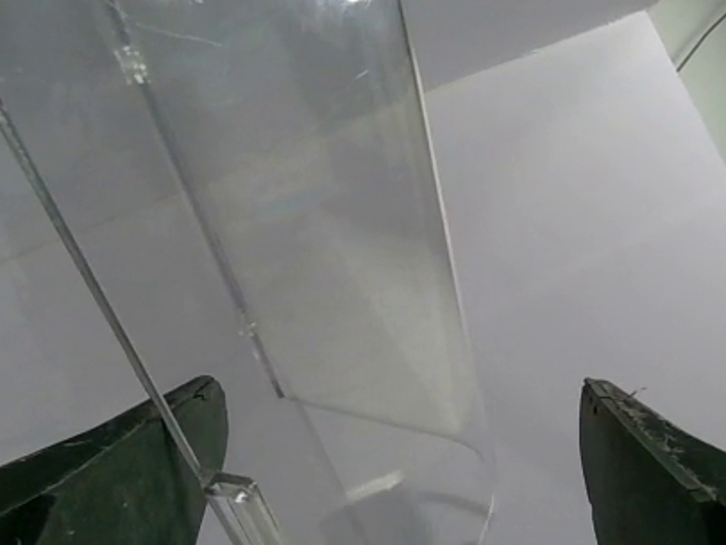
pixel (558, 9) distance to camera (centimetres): 76.9
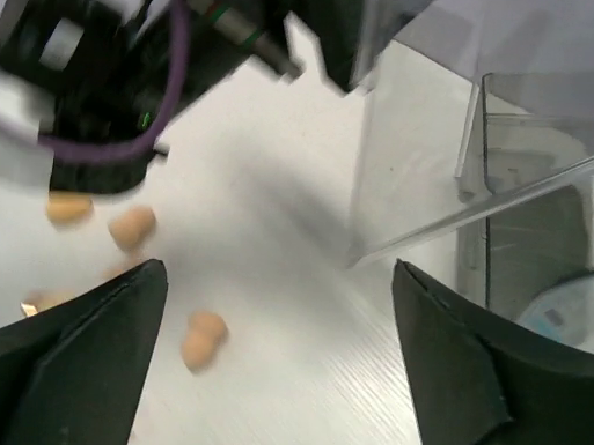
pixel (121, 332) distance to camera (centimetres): 11.2
